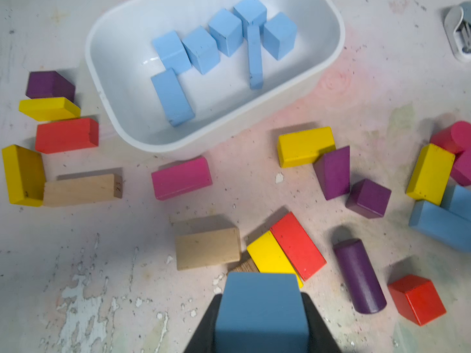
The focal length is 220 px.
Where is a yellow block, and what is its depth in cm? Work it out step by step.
Location: (25, 172)
Edge pixels: (20, 146), (29, 206)
Apparent span = sqrt((29 - 20)**2 + (206 - 146)**2) = 61 px
Actual span ~ 6.2 cm
Depth = focal length * actual span / apparent span = 220 * 6.2 / 61 = 22.4 cm
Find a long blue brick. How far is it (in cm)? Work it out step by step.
Location: (434, 221)
Edge pixels: (438, 240), (451, 212)
Apparent span = sqrt((451 - 438)**2 + (240 - 212)**2) = 31 px
Actual span ~ 3.1 cm
Depth = focal length * actual span / apparent span = 220 * 3.1 / 31 = 22.0 cm
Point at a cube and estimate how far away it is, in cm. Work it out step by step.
Location: (279, 28)
Edge pixels: (267, 22), (292, 49)
Apparent span = sqrt((292 - 267)**2 + (49 - 22)**2) = 37 px
Actual span ~ 4.3 cm
Depth = focal length * actual span / apparent span = 220 * 4.3 / 37 = 25.6 cm
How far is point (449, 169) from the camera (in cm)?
23.9
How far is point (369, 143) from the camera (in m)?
0.260
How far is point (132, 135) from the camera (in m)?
0.200
